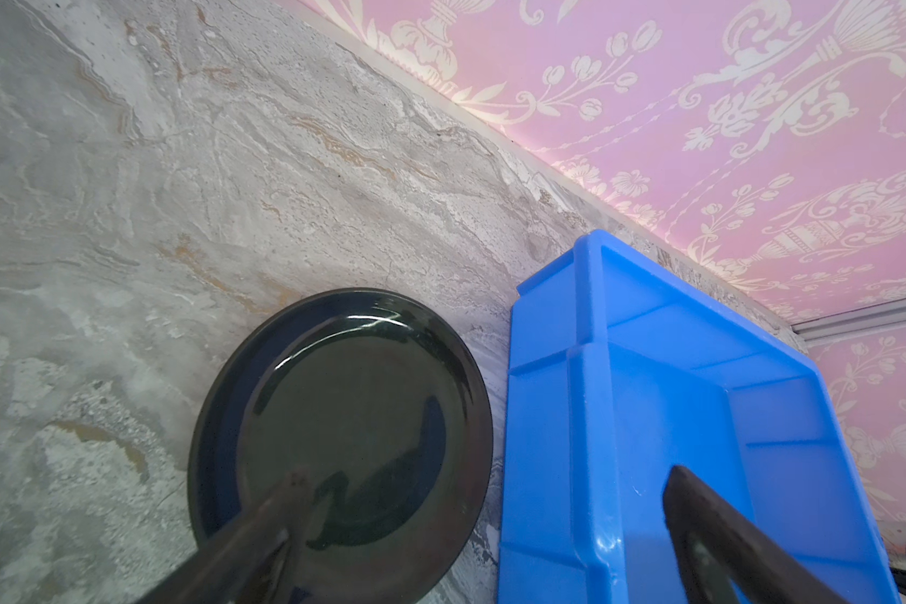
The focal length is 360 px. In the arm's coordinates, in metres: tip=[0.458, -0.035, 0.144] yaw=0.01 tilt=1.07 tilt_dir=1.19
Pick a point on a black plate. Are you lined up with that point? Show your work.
Black plate: at (344, 399)
Going straight down, the gripper lands at: (342, 486)
Gap right in the image ≈ -0.007 m
Gap up in the image ≈ 0.040 m
Image right, in the arm's axes = (cos(yaw), sin(yaw)) = (cos(0.01), sin(0.01)) = (1.000, 0.010)
Image up, in the arm's axes = (-sin(yaw), cos(yaw)) = (-0.010, 1.000)
Move = gap right × image right + gap up × image up = -0.007 × (1.000, 0.010) + 0.040 × (-0.010, 1.000) = (-0.007, 0.040) m
Target = tip + move = (0.458, -0.035) + (-0.007, 0.040) = (0.451, 0.005) m
Distance to move = √((-0.007)² + 0.040²) = 0.041 m
Lined up (within 0.02 m)? 0.041 ≥ 0.02, so no
